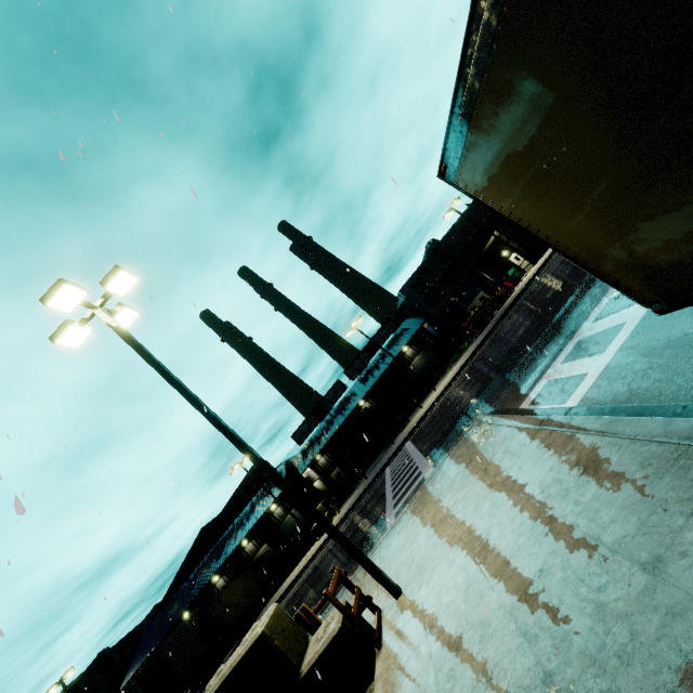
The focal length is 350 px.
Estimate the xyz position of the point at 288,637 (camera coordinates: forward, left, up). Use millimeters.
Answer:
(6523, 1091, -5474)

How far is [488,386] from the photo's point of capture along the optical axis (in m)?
14.8

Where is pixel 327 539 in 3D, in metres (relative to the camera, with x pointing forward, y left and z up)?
(25.88, 1.42, -14.43)

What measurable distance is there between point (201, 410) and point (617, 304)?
10.3m

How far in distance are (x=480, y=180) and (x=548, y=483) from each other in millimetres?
4319

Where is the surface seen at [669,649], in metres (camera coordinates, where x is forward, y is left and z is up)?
(2.38, -2.22, -2.08)

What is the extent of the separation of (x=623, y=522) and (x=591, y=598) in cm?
80

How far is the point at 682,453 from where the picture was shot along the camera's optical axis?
11.2ft

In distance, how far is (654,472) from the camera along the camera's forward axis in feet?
11.6

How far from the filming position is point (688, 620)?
2396mm

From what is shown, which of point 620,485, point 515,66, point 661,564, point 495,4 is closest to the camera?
point 495,4

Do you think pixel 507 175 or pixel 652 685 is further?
pixel 507 175

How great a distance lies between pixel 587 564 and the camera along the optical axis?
3469 mm

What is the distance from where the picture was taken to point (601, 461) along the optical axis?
4387 mm

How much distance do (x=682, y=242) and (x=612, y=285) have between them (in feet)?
3.17

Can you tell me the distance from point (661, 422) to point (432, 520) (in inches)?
225

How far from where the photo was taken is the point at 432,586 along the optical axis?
6000 mm

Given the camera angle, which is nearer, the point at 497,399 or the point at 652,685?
the point at 652,685

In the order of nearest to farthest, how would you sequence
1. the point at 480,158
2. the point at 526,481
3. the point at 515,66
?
the point at 515,66
the point at 480,158
the point at 526,481

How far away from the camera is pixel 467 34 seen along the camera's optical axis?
259 cm

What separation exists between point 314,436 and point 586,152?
45.4 m

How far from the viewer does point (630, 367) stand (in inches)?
233

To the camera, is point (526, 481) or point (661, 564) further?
point (526, 481)
